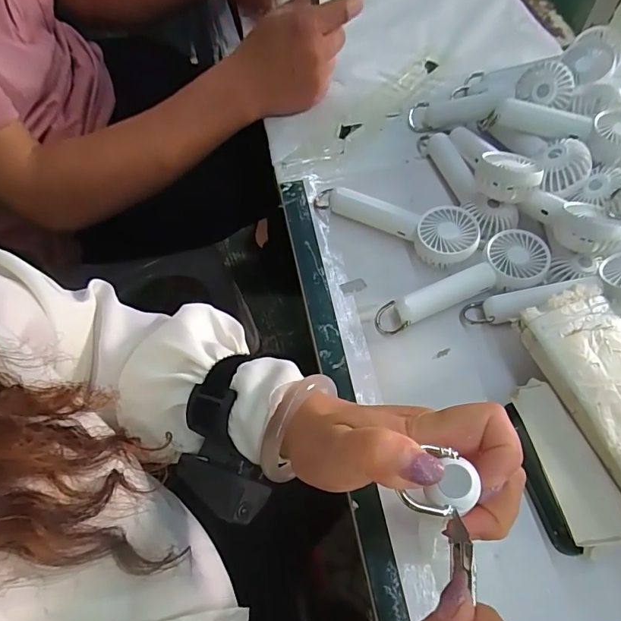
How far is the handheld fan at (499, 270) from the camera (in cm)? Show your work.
Opposite edges: (376, 314), (551, 254)
Actual size ≈ 16.6 cm
Size in the image = √((551 − 376)² + (314 − 254)²) = 185 px
Focal length ≈ 440 px
Depth = focal length × actual size ÷ size in the image = 440 × 16.6 ÷ 185 = 39.5 cm
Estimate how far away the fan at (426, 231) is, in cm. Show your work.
Opposite edges: (329, 208), (481, 234)
Actual size ≈ 14.9 cm
Size in the image = √((481 − 329)² + (234 − 208)²) = 154 px
Depth = focal length × actual size ÷ size in the image = 440 × 14.9 ÷ 154 = 42.6 cm
